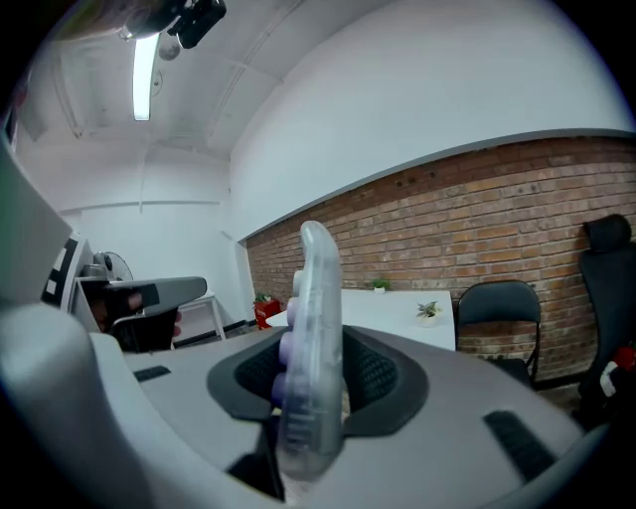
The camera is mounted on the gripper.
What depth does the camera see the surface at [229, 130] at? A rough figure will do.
Depth: 1.7 m.
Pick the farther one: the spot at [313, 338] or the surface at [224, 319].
The more distant is the surface at [224, 319].
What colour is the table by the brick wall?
The table by the brick wall is white.
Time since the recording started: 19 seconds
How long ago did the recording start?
The recording started 19 seconds ago.
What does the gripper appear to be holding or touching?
A clear plastic object with purple parts
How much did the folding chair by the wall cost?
Can't tell from the photo
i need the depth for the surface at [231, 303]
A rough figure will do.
That's 2.1 m.
